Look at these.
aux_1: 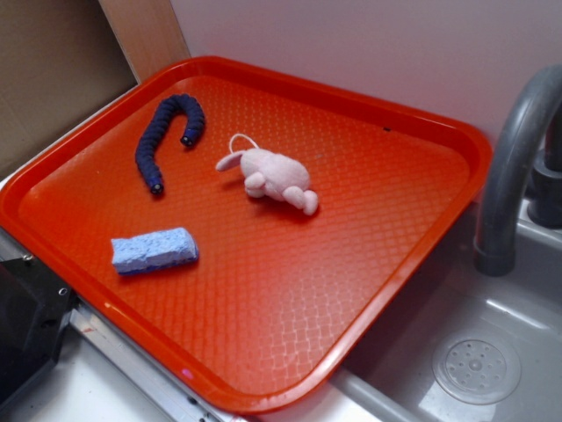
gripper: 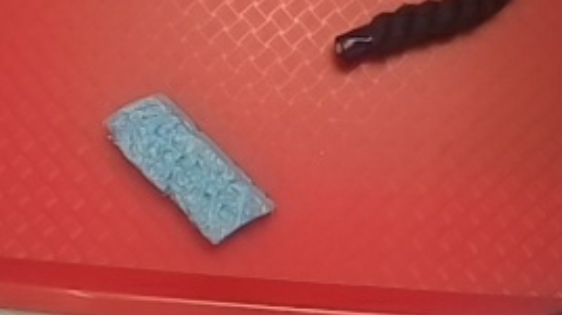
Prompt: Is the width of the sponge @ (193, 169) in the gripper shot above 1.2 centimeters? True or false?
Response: True.

